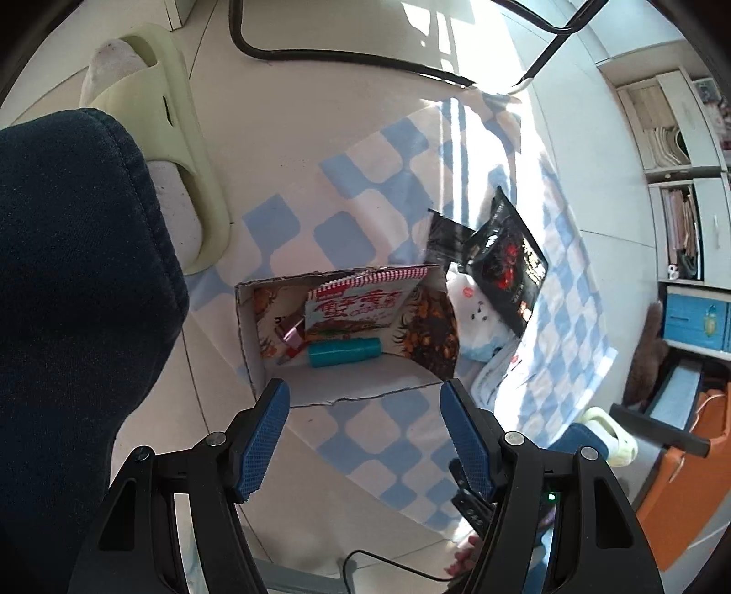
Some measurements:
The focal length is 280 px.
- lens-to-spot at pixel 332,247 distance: 26.3 centimeters
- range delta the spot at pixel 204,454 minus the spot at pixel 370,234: -20.7 centimeters
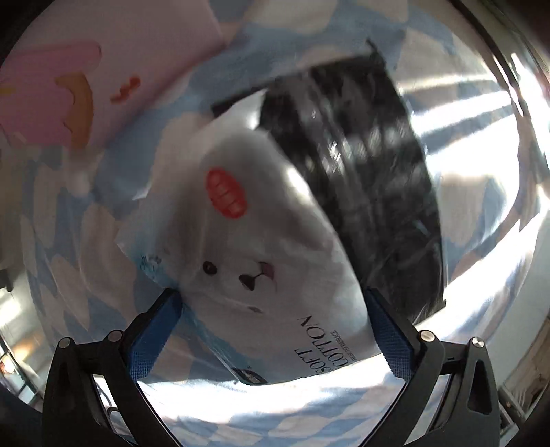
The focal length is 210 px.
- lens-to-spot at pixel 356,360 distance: 9.7 centimeters
